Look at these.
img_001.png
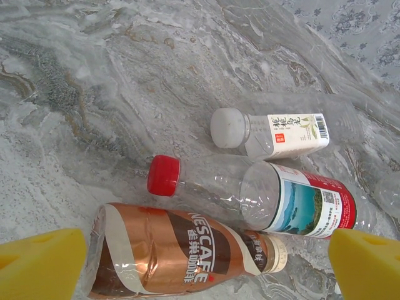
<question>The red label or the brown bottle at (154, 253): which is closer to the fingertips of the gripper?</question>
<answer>The brown bottle</answer>
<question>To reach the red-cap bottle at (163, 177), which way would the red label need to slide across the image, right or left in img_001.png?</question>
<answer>Left</answer>
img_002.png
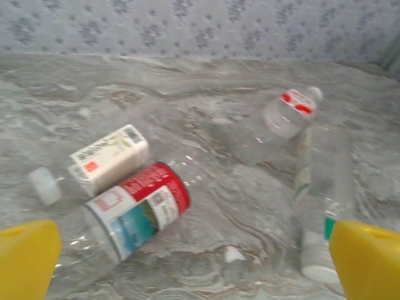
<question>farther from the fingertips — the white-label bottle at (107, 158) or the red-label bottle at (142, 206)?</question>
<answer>The white-label bottle</answer>
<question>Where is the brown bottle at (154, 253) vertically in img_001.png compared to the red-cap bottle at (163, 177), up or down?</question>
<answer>Down</answer>
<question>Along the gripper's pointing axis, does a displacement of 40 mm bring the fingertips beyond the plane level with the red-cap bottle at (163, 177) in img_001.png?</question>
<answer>Nope</answer>
